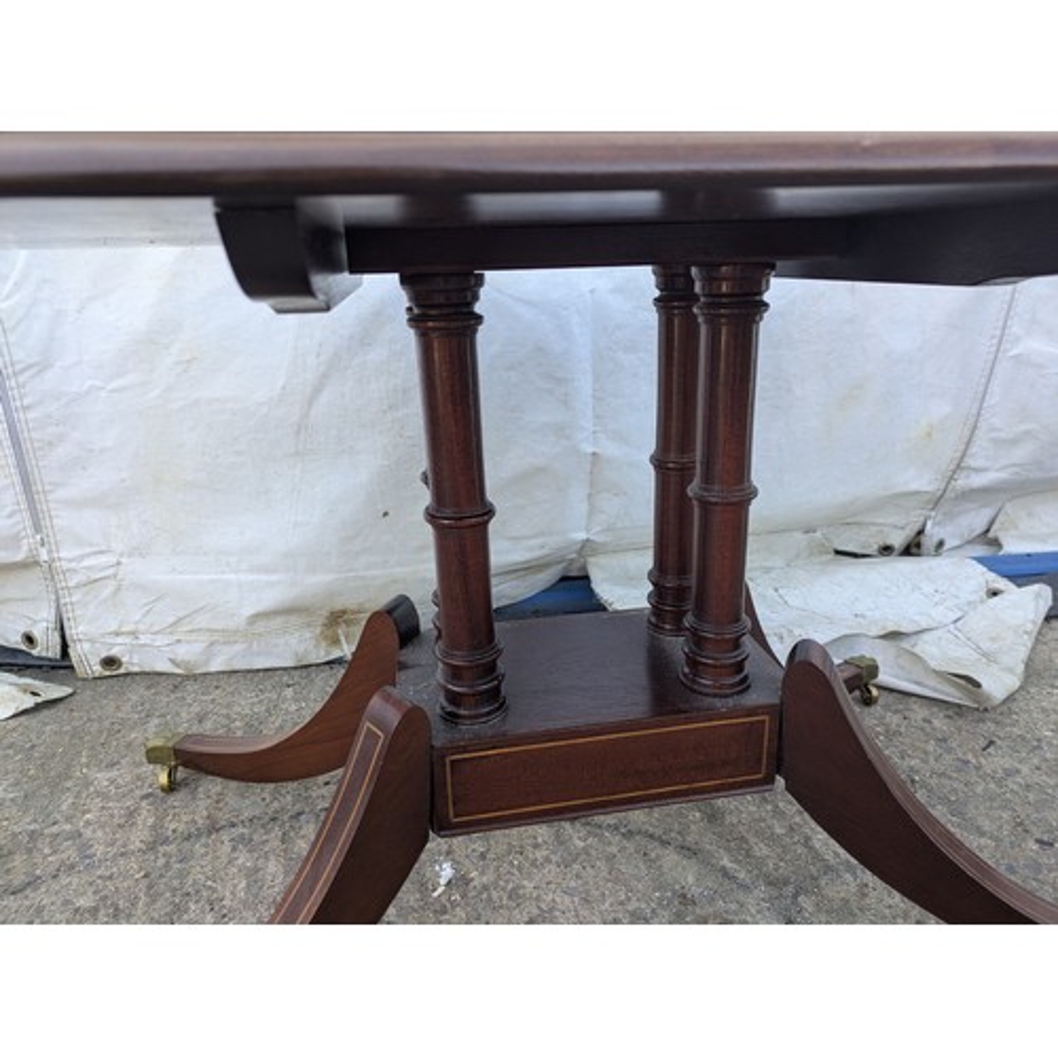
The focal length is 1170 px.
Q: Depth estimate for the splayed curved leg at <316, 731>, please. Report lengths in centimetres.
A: 125.9 centimetres
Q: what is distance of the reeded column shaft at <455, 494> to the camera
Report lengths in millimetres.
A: 991 millimetres
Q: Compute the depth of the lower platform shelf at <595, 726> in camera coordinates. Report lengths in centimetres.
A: 103.9 centimetres
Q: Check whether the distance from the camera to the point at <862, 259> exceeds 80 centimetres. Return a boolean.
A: true
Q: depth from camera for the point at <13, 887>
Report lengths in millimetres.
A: 1155 millimetres
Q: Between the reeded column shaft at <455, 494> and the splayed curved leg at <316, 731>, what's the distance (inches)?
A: 15.8 inches
